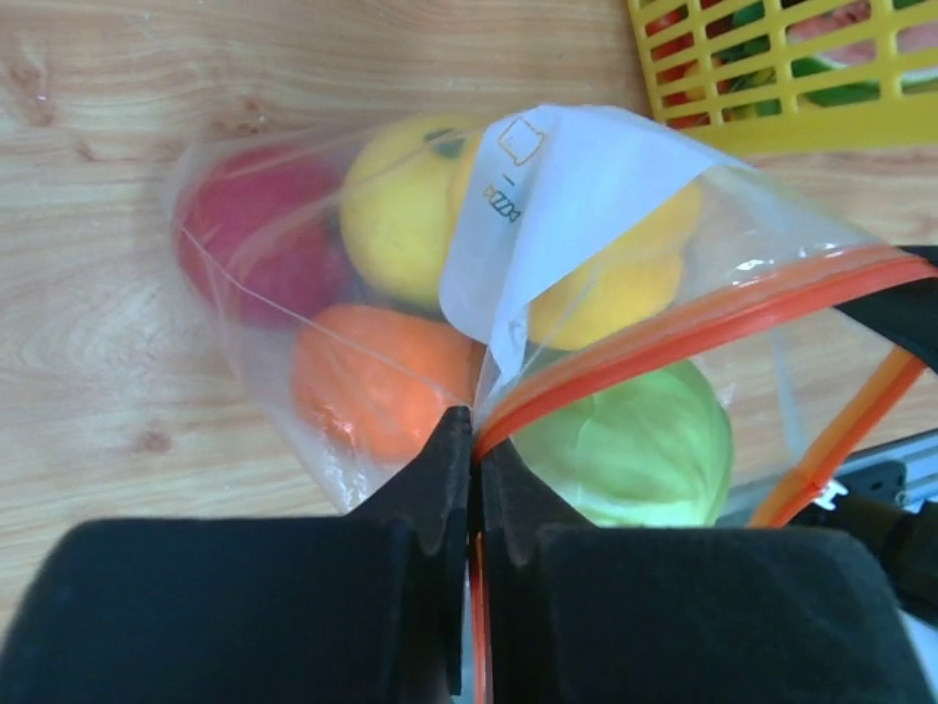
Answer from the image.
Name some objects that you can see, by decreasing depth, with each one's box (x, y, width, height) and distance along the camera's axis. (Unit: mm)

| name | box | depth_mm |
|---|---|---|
| yellow plastic basket | [626, 0, 312, 154] | 298 |
| green toy vegetable | [513, 361, 220, 166] | 176 |
| yellow toy fruit | [528, 182, 174, 169] | 124 |

